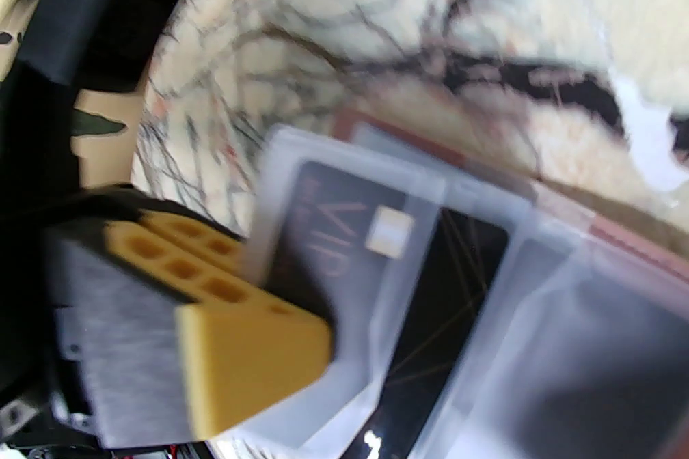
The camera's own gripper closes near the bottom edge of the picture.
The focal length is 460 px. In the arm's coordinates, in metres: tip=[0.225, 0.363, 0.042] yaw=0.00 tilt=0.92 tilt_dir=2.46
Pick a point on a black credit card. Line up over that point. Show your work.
Black credit card: at (466, 251)
Where the gripper would land: (483, 408)
Offset right in the image ≈ -0.003 m
Offset up in the image ≈ 0.041 m
Image right, in the arm's axes = (cos(yaw), sin(yaw)) = (cos(0.00), sin(0.00)) = (1.000, 0.000)
Image up, in the arm's axes = (-sin(yaw), cos(yaw)) = (0.000, 1.000)
Move = offset right * image right + offset up * image up = -0.003 * (1.000, 0.000) + 0.041 * (0.000, 1.000) = (-0.003, 0.041) m
Goal = tip + move = (0.225, 0.363) + (-0.003, 0.041) = (0.222, 0.404) m
Length of the move = sqrt((-0.003)^2 + 0.041^2) = 0.041 m
Lined up already (within 0.02 m)? 0.041 >= 0.02, so no
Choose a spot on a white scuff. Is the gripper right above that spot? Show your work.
White scuff: at (648, 129)
Where the gripper would land: (483, 408)
Offset right in the image ≈ 0.040 m
Offset up in the image ≈ 0.069 m
Image right, in the arm's axes = (cos(yaw), sin(yaw)) = (cos(0.00), sin(0.00)) = (1.000, 0.000)
Image up, in the arm's axes = (-sin(yaw), cos(yaw)) = (0.000, 1.000)
Move = offset right * image right + offset up * image up = 0.040 * (1.000, 0.000) + 0.069 * (0.000, 1.000) = (0.040, 0.069) m
Goal = tip + move = (0.225, 0.363) + (0.040, 0.069) = (0.265, 0.432) m
Length of the move = sqrt(0.040^2 + 0.069^2) = 0.080 m
Lined up (within 0.02 m)? 0.080 >= 0.02, so no
